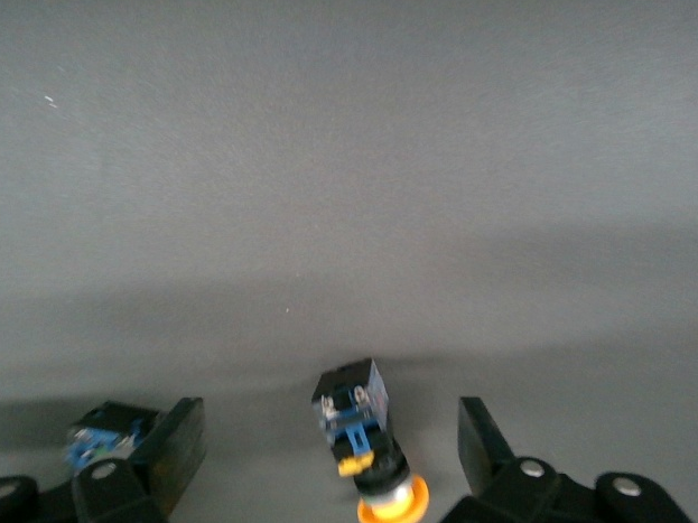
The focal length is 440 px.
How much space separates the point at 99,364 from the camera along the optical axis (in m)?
0.245

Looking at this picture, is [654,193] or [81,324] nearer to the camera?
[654,193]

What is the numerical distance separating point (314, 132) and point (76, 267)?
150mm

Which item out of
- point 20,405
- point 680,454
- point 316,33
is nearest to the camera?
point 316,33

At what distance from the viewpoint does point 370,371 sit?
0.723ft

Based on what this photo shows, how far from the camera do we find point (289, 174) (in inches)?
8.74

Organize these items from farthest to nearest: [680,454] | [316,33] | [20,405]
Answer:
[20,405] → [680,454] → [316,33]

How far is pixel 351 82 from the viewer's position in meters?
0.213

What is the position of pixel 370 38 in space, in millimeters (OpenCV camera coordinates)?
(10, -108, 209)

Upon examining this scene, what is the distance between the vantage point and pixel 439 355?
23.2cm

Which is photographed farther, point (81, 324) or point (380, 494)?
point (81, 324)

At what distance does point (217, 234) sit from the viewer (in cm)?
22.9

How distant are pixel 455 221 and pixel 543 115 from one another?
0.066 meters

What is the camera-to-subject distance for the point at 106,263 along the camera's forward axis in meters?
0.235

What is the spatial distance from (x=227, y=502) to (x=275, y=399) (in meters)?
0.072

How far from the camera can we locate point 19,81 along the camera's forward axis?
0.733 feet

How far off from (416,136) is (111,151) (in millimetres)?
158

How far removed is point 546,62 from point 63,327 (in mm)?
291

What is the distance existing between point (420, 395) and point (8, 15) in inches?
11.41

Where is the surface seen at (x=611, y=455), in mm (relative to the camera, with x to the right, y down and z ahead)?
(143, 106, 234)

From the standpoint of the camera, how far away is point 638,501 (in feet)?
0.295

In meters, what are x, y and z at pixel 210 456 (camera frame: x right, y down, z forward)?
(-0.080, 0.113, 0.250)
